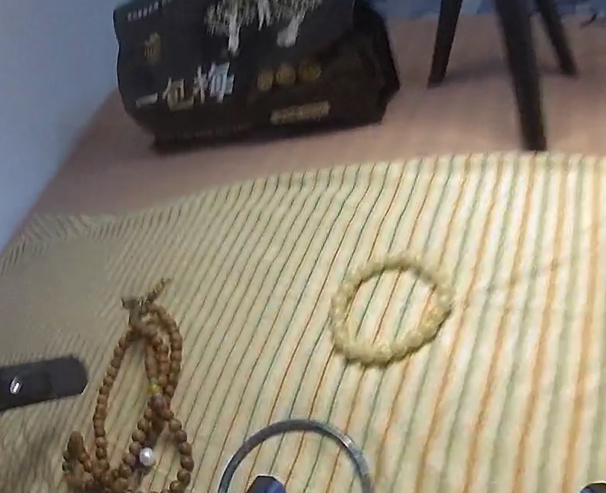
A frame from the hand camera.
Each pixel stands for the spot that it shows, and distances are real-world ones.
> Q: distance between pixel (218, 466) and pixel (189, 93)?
~29.1 centimeters
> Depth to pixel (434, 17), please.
~47.5 centimeters
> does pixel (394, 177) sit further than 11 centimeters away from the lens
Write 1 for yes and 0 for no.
1
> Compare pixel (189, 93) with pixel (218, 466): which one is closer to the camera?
Pixel (218, 466)
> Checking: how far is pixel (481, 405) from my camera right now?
~16.4 centimeters
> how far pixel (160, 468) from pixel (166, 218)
~19.1 centimeters
